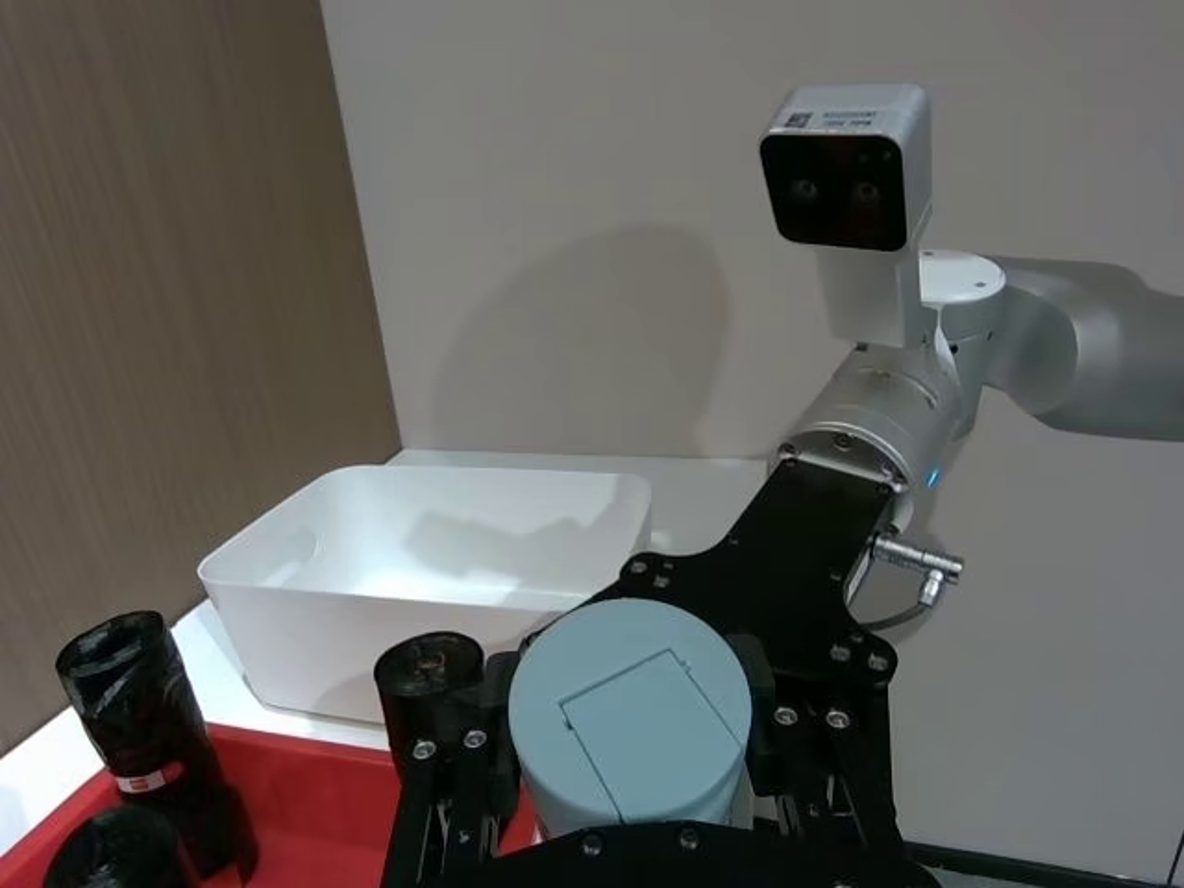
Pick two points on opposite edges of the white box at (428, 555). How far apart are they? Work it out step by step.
Real size ≈ 29.1 cm
Edge pixels: (241, 657), (585, 471)
Size in the image = √((585 − 241)² + (657 − 471)²) = 391 px
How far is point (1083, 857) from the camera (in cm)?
100.6
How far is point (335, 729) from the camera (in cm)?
50.7
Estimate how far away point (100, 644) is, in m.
0.34
